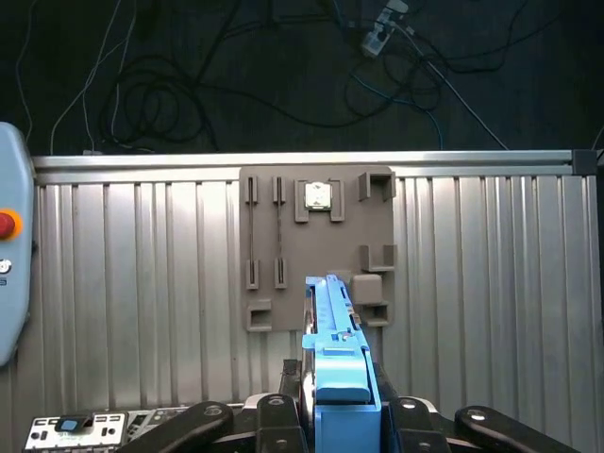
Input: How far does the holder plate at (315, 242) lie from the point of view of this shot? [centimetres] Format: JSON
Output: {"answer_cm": 49.9}
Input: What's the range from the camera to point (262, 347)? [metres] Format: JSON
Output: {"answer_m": 0.499}
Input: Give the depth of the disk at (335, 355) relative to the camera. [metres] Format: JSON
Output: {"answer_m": 0.123}
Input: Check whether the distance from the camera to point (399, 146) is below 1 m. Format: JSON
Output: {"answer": false}
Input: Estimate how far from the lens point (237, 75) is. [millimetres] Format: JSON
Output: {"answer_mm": 1309}
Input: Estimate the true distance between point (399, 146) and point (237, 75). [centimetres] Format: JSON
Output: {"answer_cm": 63.0}
